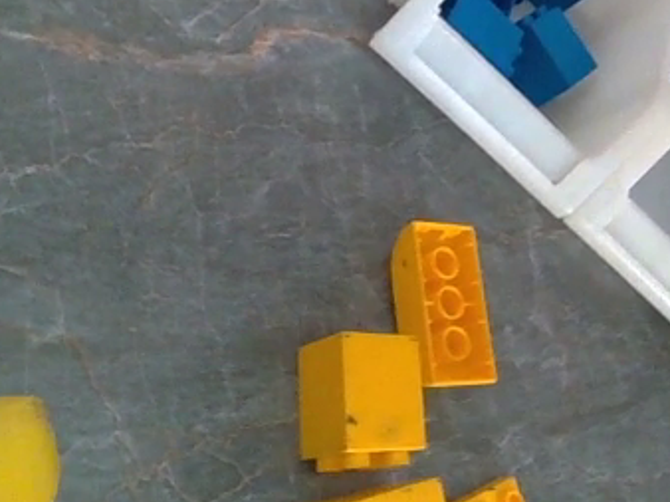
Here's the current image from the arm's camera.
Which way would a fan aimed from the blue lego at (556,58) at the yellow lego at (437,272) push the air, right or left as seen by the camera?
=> Left.
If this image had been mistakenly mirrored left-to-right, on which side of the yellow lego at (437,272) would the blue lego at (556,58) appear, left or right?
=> Left.
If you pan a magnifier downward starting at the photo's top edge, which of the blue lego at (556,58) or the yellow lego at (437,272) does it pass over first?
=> The blue lego.
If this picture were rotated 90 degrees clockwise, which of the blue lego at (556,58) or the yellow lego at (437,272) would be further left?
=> The yellow lego.
